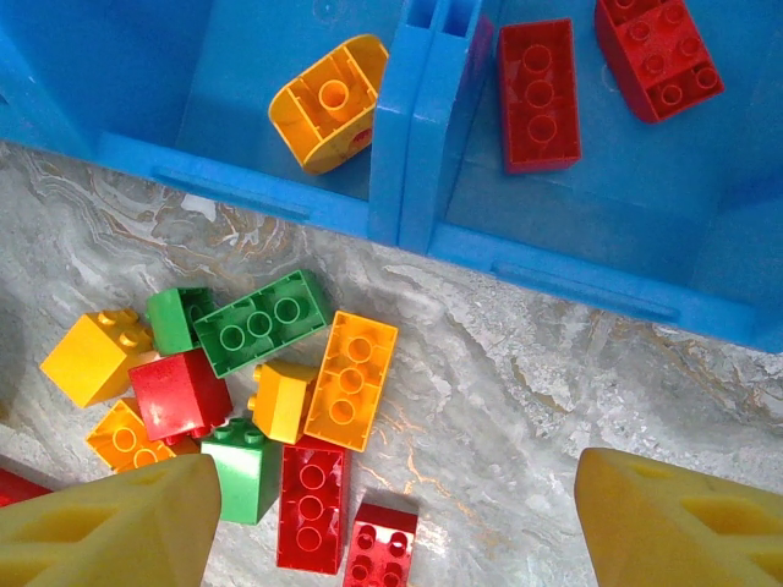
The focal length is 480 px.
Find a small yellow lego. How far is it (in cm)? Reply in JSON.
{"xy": [278, 406], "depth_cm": 22.8}
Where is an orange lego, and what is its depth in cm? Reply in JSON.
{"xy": [360, 347], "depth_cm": 23.6}
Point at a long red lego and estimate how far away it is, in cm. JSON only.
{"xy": [662, 66], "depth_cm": 21.2}
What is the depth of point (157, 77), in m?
0.226
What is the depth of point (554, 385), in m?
0.244
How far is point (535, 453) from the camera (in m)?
0.246
